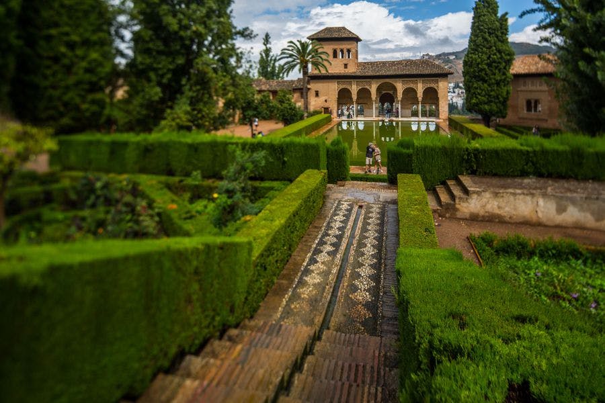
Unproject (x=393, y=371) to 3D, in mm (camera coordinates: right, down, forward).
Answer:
(845, 1580, 3422)

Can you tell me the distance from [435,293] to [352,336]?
1.24 m

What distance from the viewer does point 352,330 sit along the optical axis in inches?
180

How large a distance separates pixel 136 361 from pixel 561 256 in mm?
7170

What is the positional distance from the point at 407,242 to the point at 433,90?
133ft

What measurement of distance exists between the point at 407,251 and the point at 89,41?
4.09 metres

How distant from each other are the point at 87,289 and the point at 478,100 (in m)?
30.2

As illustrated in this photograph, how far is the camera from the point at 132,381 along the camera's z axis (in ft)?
6.97

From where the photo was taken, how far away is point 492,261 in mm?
6465

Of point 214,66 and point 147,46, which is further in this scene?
point 214,66

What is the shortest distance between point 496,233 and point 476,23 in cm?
2527

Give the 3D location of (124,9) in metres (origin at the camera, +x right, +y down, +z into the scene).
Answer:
(-1.40, -1.51, 2.89)

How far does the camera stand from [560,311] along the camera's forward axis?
3137mm

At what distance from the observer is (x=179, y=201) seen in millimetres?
6508

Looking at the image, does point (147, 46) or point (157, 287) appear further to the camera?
point (147, 46)

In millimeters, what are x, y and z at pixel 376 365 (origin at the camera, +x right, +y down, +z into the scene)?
(700, 1548, 3477)

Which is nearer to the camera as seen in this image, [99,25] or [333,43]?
[99,25]

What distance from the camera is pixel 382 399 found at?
2902mm

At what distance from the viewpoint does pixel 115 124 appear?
293cm

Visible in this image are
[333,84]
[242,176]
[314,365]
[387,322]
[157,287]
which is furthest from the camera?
[333,84]

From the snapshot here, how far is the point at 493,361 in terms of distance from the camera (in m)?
2.28

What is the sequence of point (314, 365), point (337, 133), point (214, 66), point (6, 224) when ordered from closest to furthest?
point (6, 224) → point (314, 365) → point (214, 66) → point (337, 133)

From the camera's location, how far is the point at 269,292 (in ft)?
17.6
